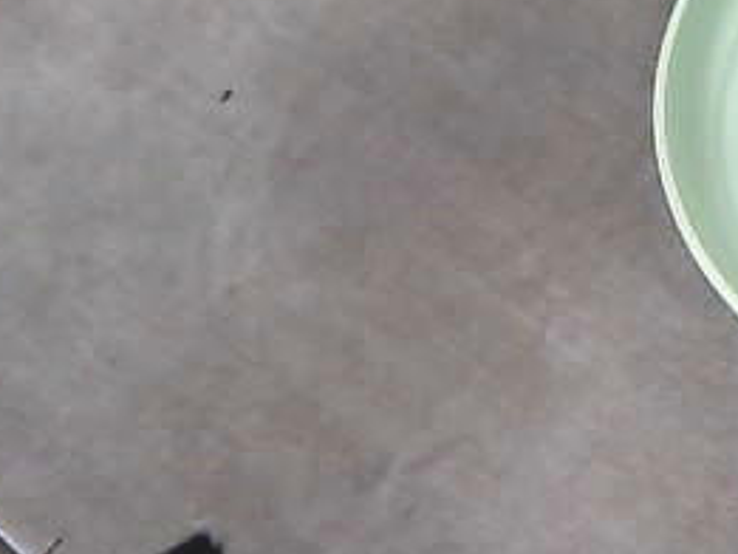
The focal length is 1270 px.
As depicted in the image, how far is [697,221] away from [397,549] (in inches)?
4.88

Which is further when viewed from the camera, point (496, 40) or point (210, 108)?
point (210, 108)

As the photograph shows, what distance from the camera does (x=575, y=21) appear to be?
404mm

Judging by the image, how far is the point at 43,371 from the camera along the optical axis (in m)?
0.43

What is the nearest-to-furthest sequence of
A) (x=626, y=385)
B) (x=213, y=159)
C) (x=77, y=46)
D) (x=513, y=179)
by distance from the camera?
(x=626, y=385) < (x=513, y=179) < (x=213, y=159) < (x=77, y=46)

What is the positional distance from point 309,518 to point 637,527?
0.10 metres

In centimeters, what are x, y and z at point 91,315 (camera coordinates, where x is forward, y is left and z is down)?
(43.5, 8.9, 1.2)

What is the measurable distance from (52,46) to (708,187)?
0.850 feet

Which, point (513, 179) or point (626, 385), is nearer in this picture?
point (626, 385)

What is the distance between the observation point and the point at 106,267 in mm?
441

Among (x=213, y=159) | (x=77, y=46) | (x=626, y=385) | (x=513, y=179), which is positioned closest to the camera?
(x=626, y=385)

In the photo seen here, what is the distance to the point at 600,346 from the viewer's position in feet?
1.18

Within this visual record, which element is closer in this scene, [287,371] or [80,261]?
[287,371]

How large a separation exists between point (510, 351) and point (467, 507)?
0.05m

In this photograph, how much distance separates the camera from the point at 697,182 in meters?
0.35

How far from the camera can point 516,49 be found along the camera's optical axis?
0.41 metres

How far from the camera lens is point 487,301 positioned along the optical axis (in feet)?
1.24

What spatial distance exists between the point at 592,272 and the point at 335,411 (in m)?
0.09

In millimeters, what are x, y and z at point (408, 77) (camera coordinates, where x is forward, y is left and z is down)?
(422, -13, -66)

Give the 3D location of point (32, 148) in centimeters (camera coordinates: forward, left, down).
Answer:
(47.6, 11.7, -4.6)

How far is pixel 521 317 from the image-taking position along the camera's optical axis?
1.219 ft

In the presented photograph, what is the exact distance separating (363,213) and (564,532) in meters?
0.12

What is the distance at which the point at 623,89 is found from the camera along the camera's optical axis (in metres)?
0.39
